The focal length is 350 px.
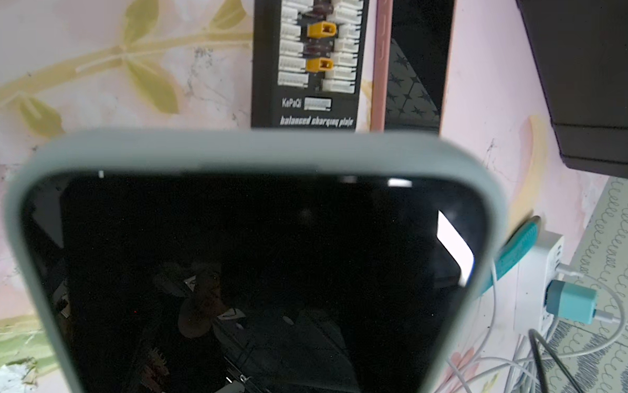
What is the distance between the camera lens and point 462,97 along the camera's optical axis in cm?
34.3

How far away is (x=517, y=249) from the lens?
479 mm

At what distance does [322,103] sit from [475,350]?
0.426 m

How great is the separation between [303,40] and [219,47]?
4.5cm

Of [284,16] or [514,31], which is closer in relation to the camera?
[284,16]

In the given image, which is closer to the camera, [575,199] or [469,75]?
[469,75]

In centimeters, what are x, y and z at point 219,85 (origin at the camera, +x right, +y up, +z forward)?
(-5.0, 5.4, 18.1)

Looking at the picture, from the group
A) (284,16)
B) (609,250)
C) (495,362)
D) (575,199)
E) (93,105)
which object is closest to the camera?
(93,105)

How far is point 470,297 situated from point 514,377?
2.307ft

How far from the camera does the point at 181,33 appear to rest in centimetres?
16.3

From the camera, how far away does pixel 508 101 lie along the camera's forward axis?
403 mm

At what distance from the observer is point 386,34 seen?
0.250 meters

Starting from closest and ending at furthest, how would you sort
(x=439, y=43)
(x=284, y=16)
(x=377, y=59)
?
(x=284, y=16) → (x=377, y=59) → (x=439, y=43)

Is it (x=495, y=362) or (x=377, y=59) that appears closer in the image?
(x=377, y=59)

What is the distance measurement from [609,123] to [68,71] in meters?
0.509

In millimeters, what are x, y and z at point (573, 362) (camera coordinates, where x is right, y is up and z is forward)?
(443, -275, 696)

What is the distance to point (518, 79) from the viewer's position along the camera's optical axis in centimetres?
40.8

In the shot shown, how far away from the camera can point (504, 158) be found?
1.406 feet

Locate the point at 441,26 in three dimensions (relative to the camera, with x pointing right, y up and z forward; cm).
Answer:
(8.9, 11.5, 28.7)

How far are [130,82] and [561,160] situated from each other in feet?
1.857

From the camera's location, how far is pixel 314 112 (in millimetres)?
207

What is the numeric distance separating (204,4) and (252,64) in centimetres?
3.6

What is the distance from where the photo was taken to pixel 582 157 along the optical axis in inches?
20.36
